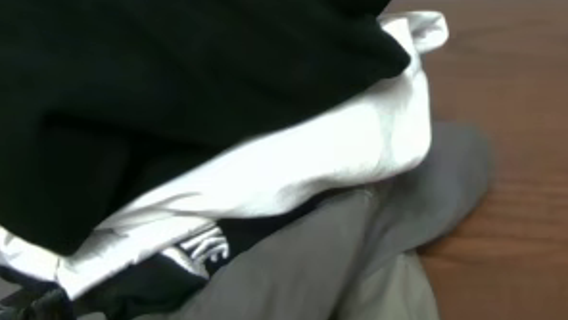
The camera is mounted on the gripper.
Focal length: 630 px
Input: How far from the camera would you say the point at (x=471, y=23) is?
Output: It's roughly 0.527 meters from the lens.
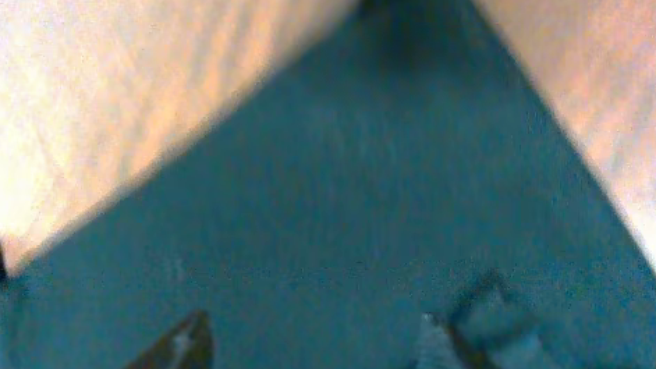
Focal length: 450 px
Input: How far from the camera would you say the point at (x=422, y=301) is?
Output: It's roughly 0.218 meters from the lens.
